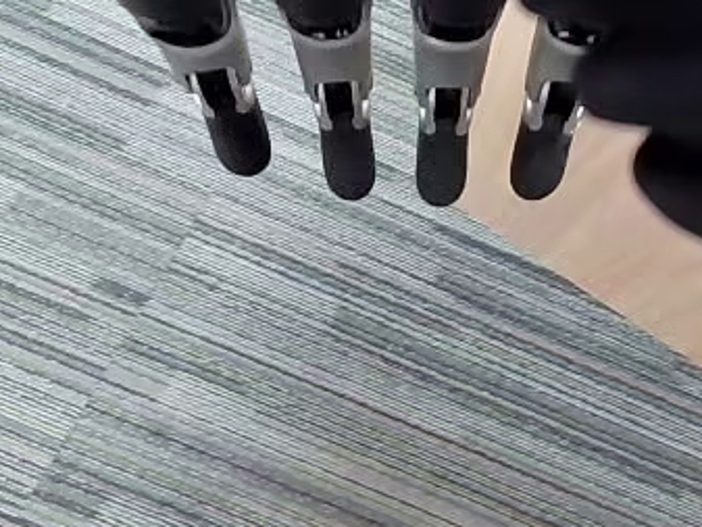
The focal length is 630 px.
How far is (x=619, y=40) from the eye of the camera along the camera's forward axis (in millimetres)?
47

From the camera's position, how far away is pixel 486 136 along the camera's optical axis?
44.8 centimetres

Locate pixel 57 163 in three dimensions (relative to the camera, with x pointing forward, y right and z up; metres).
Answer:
(0.614, -0.263, 0.089)

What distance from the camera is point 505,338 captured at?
574mm

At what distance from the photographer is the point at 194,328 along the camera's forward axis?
1.854 ft

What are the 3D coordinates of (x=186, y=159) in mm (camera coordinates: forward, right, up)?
(623, -152, 97)

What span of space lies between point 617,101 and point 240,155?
0.13 meters

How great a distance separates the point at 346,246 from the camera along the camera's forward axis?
60.0 cm

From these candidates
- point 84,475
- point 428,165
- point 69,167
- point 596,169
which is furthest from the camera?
point 69,167

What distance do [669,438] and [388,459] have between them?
0.862 feet

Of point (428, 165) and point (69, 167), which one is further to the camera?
point (69, 167)

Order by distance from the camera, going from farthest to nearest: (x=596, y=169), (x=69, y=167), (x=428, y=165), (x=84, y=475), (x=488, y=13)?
(x=69, y=167) → (x=84, y=475) → (x=596, y=169) → (x=428, y=165) → (x=488, y=13)

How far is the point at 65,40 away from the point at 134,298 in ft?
0.90

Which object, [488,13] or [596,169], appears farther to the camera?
[596,169]

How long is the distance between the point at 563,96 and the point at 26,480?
52.5 cm

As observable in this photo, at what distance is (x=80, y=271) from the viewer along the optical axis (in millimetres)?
578

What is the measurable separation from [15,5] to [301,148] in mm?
310

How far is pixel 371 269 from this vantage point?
1.944 feet

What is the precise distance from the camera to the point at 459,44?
5.41 inches

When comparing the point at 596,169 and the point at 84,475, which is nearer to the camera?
the point at 596,169

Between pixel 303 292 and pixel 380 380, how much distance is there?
10.7 cm

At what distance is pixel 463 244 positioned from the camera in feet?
1.99

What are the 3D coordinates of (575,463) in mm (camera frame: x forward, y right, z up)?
(535, 202, -179)
